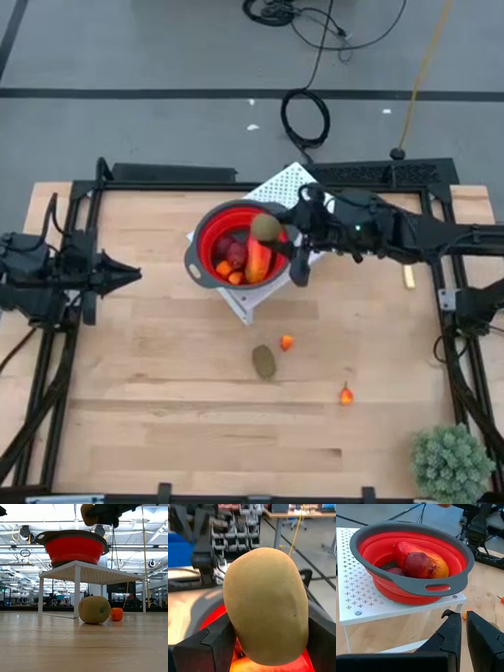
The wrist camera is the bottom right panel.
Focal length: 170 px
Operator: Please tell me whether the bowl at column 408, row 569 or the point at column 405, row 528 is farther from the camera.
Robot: point at column 405, row 528
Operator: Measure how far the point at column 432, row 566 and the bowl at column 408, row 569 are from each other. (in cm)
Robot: 4.0
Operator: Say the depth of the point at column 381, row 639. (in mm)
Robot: 396
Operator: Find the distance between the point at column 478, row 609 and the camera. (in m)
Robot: 0.504
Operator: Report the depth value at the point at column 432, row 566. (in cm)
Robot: 29.1
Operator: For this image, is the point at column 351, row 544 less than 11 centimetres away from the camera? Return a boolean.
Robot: False
